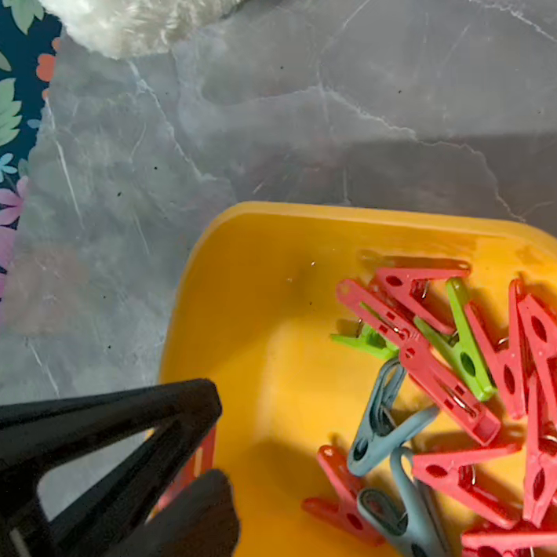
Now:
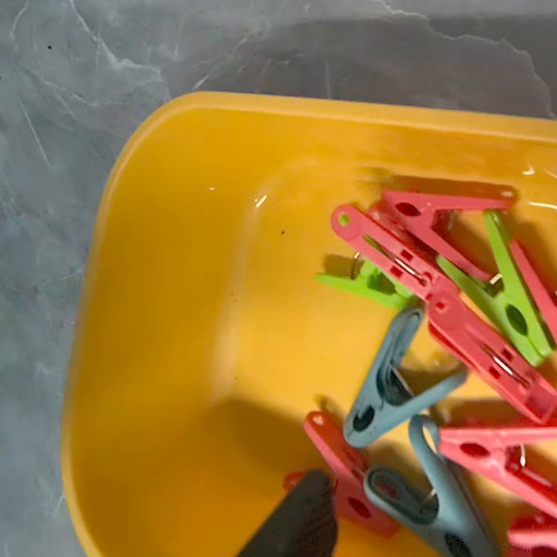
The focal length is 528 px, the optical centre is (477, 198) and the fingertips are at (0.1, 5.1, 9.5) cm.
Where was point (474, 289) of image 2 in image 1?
[439, 341]
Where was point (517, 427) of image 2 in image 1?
[468, 450]
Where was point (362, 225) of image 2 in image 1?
[361, 295]
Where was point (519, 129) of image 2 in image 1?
[454, 224]
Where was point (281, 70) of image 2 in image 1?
[313, 175]
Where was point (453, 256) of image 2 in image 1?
[426, 316]
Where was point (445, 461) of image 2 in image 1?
[416, 482]
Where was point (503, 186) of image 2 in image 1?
[460, 261]
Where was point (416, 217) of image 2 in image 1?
[399, 287]
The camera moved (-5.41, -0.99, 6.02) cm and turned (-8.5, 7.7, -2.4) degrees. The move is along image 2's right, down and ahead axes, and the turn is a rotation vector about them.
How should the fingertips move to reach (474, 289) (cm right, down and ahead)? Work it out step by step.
In image 1: (439, 341)
Lens distortion: small
Corrected for the turn = (439, 341) rotated by (8.5, -7.7, 2.4) degrees = (364, 258)
Parallax in x = 364 − 474 = -110 px
Pixels from centre = 364 − 477 = -113 px
Depth = (focal length × move right − pixels from centre × move ahead) / parallax = (528 × (-5.41) − (-113) × 6.02) / (-110) = (-2856.48 − (-680.26)) / (-110) = -2176.22 / (-110) = 19.8 cm
Right of the camera ≈ -0.1 cm
Down from the camera ≈ 3.2 cm
Offset = (right, down, depth) − fingertips = (-0.1, 3.2, 19.8) − (0.1, 5.1, 9.5) = (-0.2, -1.9, 10.3) cm
Is that point where the fingertips would close? no
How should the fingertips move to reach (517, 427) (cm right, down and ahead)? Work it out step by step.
In image 1: (468, 450)
Lens distortion: small
Corrected for the turn = (468, 450) rotated by (8.5, -7.7, 2.4) degrees = (390, 360)
Parallax in x = 390 − 517 = -127 px
Pixels from centre = 390 − 477 = -87 px
Depth = (focal length × move right − pixels from centre × move ahead) / parallax = (528 × (-5.41) − (-87) × 6.02) / (-127) = (-2856.48 − (-523.74)) / (-127) = -2332.74 / (-127) = 18.4 cm
Right of the camera ≈ 1.4 cm
Down from the camera ≈ 7.5 cm
Offset = (right, down, depth) − fingertips = (1.4, 7.5, 18.4) − (0.1, 5.1, 9.5) = (1.3, 2.4, 8.9) cm
Is that point where the fingertips would close? no
